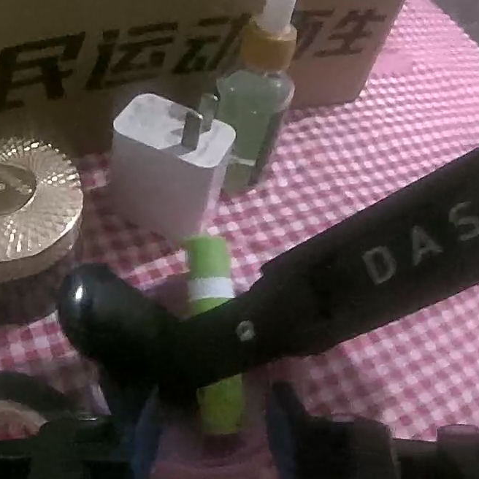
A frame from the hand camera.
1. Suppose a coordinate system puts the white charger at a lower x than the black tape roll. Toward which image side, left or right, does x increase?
left
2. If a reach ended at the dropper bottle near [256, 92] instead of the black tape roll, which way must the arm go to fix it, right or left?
left
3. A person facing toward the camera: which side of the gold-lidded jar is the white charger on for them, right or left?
left
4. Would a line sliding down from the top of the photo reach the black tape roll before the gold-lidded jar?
no
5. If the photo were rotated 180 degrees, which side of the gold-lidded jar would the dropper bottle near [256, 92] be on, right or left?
left
